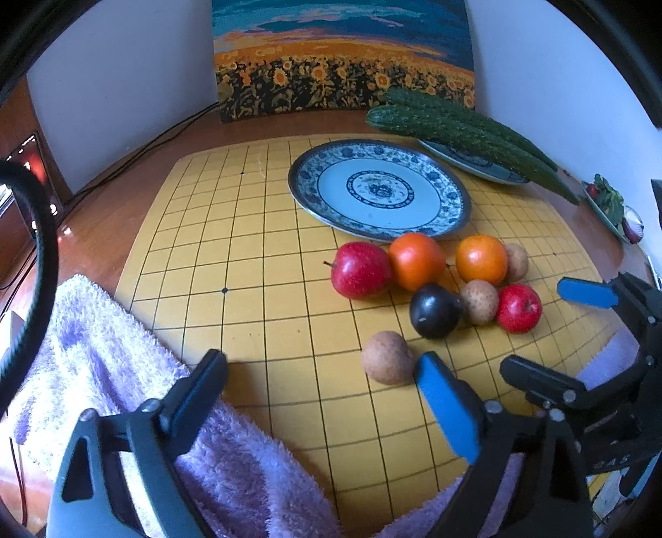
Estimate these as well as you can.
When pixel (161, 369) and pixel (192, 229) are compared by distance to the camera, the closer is pixel (161, 369).
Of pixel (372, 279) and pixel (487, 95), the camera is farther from pixel (487, 95).
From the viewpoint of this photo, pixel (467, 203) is 17.2 centimeters away.
